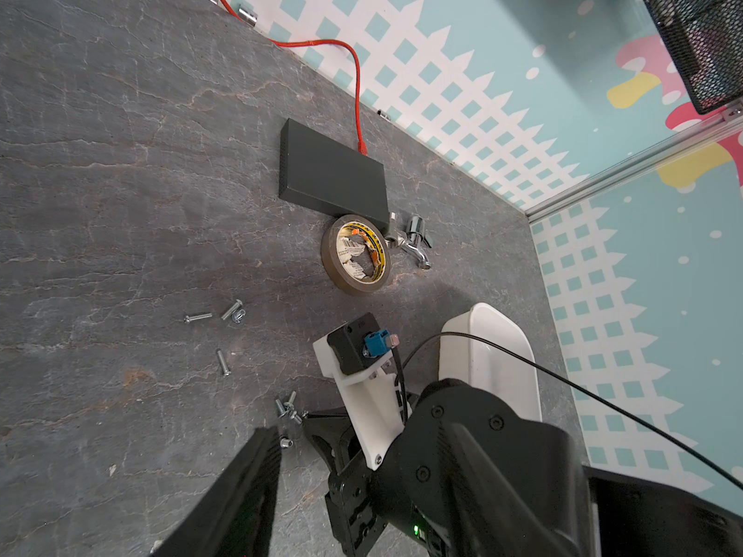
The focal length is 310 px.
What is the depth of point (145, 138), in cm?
30.3
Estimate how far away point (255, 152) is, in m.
0.374
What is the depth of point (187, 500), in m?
0.234
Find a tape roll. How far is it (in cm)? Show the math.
Location: (355, 246)
Opposite edges: (332, 226), (380, 287)
Size in the image = sqrt((380 - 332)^2 + (287 - 226)^2) = 78 px
Physical size ≈ 9.6 cm
Depth = focal length * physical size / size in the image = 310 * 9.6 / 78 = 38.2 cm
